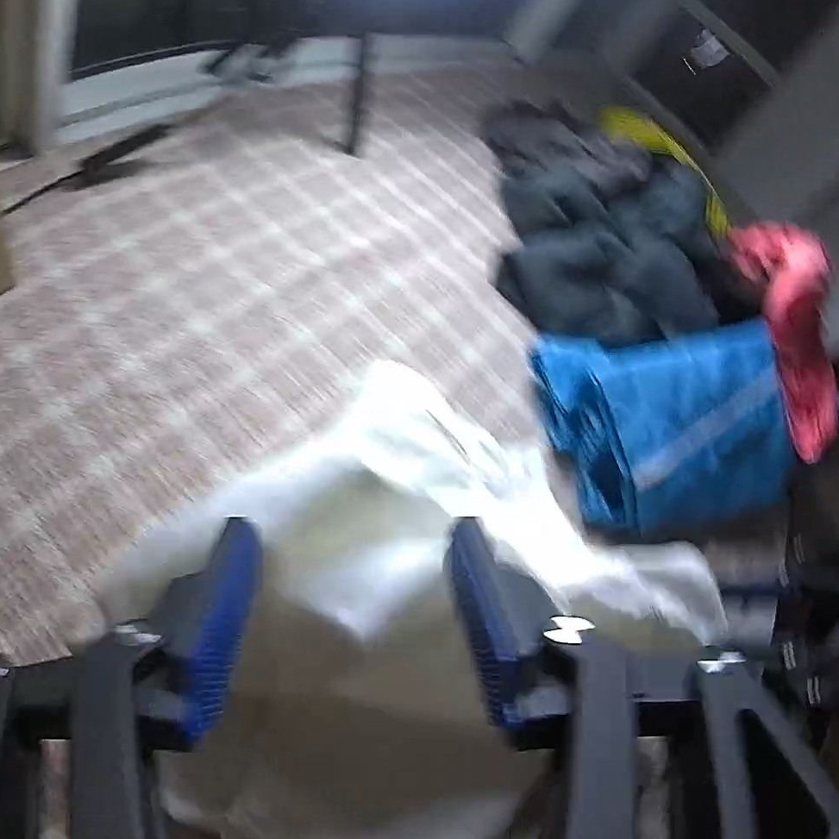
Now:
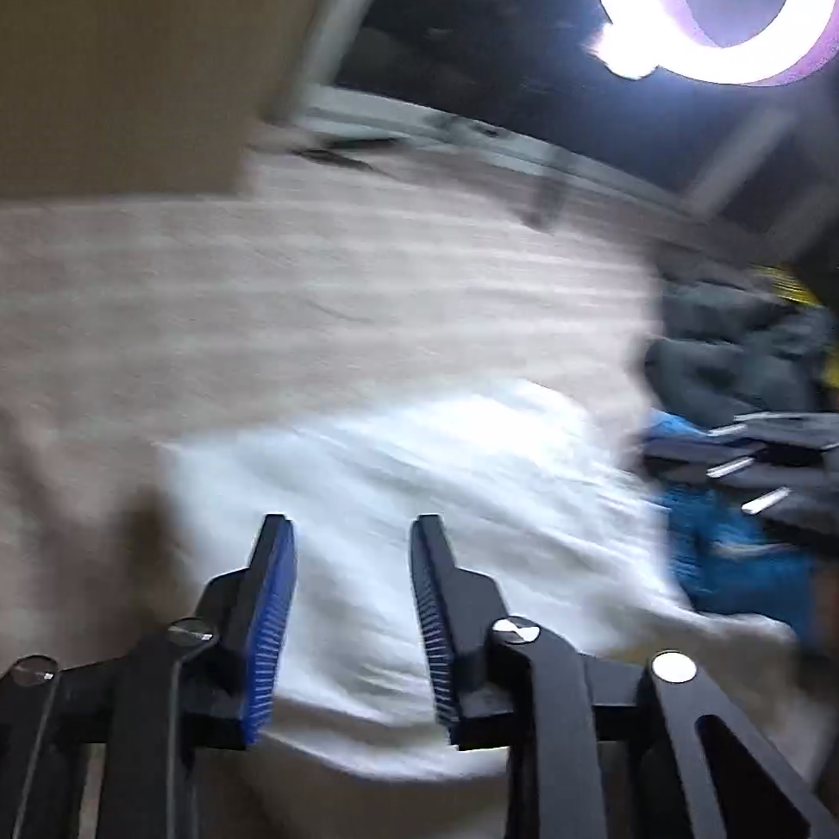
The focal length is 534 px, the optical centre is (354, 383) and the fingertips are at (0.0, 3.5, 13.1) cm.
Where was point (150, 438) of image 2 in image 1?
[47, 638]
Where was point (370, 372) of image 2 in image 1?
[217, 451]
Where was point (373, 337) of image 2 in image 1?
[209, 401]
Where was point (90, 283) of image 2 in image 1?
out of view
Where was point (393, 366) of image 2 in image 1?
[240, 428]
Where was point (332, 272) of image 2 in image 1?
[143, 337]
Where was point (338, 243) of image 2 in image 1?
[140, 292]
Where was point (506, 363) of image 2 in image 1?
[361, 352]
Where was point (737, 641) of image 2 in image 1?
[679, 593]
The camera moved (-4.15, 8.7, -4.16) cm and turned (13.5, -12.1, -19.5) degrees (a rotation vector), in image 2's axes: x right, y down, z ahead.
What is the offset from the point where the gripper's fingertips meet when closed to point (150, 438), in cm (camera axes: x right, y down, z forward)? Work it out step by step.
Same point in image 1: (47, 638)
Lens distortion: too large to triangulate
Depth by eye ≈ 23.3 cm
Right of the camera ≈ -9.4 cm
Down from the camera ≈ 2.6 cm
From the fingertips = (right, down, depth) − fingertips = (-9.4, 2.6, 23.3) − (0.0, 3.5, 13.1) = (-9.4, -0.9, 10.2) cm
Between the fingers? no
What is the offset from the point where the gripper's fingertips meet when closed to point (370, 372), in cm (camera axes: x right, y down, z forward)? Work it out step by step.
Same point in image 1: (217, 451)
Lens distortion: small
With the camera's turn undone = (217, 451) rotated by (-13.5, 12.1, 19.5) degrees = (291, 546)
Shift in y = 546 − 372 = 174 px
Pixels from centre = 546 − 383 = 163 px
Depth = (focal length × move down − pixels from centre × move ahead) ÷ shift = (534 × 8.7 − 163 × (-4.16)) ÷ 174 = (4645.8 − (-678.08)) ÷ 174 = 5323.88 ÷ 174 = 30.6 cm
Right of the camera = (x − centre x) × depth ÷ focal length = (370 − 354) × 30.6 ÷ 534 = 0.9 cm
Down from the camera = (y − centre y) × depth ÷ focal length = (372 − 383) × 30.6 ÷ 534 = -0.6 cm
From the fingertips = (right, down, depth) − fingertips = (0.9, -0.6, 30.6) − (0.0, 3.5, 13.1) = (0.9, -4.1, 17.5) cm
Between the fingers? no
